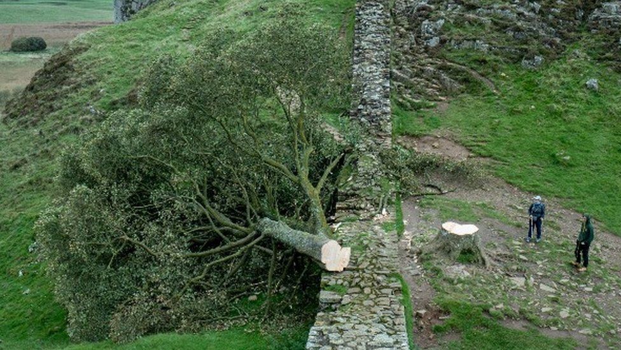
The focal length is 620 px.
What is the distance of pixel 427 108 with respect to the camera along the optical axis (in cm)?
3112

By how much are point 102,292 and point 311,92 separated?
31.9 feet

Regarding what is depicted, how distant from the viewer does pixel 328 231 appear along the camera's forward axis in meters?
18.1

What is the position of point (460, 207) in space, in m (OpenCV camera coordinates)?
(5.48, 1.19, 22.56)

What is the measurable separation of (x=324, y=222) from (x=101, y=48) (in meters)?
33.2

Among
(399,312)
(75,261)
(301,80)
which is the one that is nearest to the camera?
(399,312)

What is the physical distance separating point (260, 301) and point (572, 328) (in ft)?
27.8

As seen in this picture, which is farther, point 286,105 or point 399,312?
point 286,105

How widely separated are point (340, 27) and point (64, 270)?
87.7 ft

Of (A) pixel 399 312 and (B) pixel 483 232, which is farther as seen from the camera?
(B) pixel 483 232

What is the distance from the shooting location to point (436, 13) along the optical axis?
36812 millimetres

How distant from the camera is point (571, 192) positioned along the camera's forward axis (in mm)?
24203

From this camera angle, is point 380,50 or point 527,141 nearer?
point 527,141

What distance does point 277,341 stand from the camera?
1540 centimetres

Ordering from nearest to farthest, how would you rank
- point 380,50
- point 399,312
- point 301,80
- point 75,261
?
1. point 399,312
2. point 75,261
3. point 301,80
4. point 380,50

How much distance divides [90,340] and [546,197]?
1711 centimetres

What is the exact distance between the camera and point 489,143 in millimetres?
27812

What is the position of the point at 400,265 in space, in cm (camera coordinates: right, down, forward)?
(271, 272, 1861)

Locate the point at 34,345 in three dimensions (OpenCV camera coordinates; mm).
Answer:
(-9083, 5582, 20281)

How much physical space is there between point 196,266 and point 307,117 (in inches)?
282

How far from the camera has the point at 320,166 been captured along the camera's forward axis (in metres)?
23.4

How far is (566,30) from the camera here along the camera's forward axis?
3388cm

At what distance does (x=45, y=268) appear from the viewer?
82.5ft
